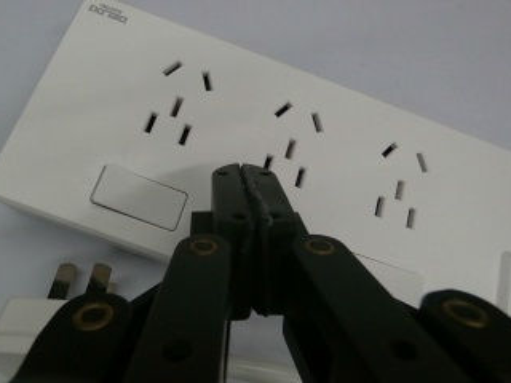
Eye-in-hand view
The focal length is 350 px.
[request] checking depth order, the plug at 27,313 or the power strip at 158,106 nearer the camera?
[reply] The plug is nearer the lens.
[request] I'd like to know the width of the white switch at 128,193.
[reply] It's about 0.013 m across.
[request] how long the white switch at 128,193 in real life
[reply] It measures roughly 0.029 m.
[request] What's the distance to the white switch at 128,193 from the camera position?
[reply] That's 0.114 m.
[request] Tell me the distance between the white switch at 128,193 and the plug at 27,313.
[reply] approx 0.045 m
